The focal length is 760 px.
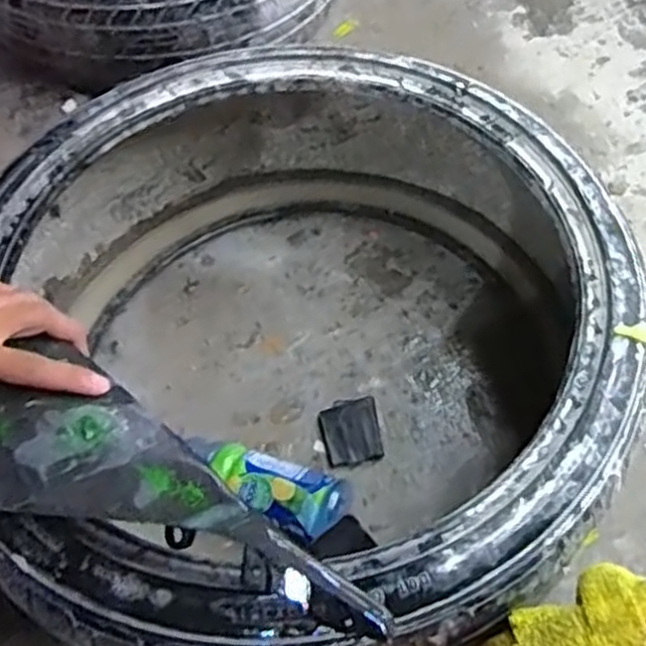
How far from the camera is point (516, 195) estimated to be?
0.891 meters

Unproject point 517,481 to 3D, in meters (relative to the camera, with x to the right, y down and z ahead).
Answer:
(0.144, 0.117, 0.562)

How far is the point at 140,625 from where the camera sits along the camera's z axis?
0.531 meters

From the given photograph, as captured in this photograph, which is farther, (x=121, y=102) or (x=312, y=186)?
(x=312, y=186)

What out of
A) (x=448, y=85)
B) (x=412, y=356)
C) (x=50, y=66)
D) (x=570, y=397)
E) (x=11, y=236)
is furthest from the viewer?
(x=50, y=66)

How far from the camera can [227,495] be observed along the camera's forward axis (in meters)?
0.504

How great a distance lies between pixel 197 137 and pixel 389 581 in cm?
59.0

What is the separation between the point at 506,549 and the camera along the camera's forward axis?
535mm

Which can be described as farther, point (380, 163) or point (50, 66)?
point (50, 66)

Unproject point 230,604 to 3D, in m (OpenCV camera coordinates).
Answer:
(-0.059, 0.184, 0.524)

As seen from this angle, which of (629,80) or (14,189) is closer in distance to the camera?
(14,189)

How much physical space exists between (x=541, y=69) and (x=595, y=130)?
0.147m

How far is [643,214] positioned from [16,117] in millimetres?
903

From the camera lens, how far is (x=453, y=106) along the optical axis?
2.560ft

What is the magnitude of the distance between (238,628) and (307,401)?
0.377 metres

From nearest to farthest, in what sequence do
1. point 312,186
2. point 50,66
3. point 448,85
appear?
1. point 448,85
2. point 312,186
3. point 50,66

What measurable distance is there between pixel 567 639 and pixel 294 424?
0.416 m

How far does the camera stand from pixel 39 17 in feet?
3.366

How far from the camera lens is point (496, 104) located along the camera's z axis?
2.514ft

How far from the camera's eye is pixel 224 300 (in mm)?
957

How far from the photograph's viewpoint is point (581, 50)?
3.819 feet

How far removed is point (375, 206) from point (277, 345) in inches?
9.17

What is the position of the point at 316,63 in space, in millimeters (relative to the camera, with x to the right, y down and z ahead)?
(-7, -282, 814)
